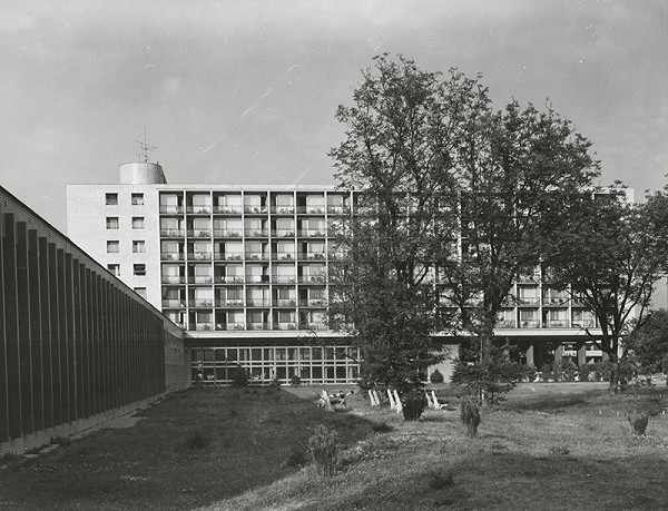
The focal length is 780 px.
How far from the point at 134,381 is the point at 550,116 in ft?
91.1

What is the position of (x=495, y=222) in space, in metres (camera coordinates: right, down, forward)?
(7.67, -1.58, 37.06)

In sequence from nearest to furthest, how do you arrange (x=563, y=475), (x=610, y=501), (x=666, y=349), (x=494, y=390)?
(x=610, y=501), (x=563, y=475), (x=494, y=390), (x=666, y=349)

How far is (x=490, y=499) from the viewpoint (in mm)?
11141

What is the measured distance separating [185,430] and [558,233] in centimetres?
1919

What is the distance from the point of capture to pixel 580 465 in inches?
541

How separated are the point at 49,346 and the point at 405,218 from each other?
16307mm

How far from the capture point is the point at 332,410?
34.6 metres

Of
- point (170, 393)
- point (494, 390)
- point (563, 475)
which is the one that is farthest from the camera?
point (170, 393)

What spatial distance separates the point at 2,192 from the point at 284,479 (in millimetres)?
11764

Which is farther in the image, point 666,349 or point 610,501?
point 666,349

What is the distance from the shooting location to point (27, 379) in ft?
73.4

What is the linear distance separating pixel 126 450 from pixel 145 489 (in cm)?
710

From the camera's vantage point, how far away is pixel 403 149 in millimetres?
34562

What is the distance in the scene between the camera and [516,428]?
25.6 metres

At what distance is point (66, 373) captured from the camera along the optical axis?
91.2ft

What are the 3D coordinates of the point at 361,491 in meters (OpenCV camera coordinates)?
(0.44, 3.82, 12.68)

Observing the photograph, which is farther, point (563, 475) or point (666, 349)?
point (666, 349)

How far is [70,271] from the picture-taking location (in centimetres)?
3062

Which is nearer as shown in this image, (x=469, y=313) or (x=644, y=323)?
(x=469, y=313)

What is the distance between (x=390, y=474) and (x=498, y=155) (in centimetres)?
2613

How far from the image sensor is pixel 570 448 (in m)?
17.8

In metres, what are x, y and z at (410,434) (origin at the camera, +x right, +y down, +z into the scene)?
(1.87, 4.40, 19.23)
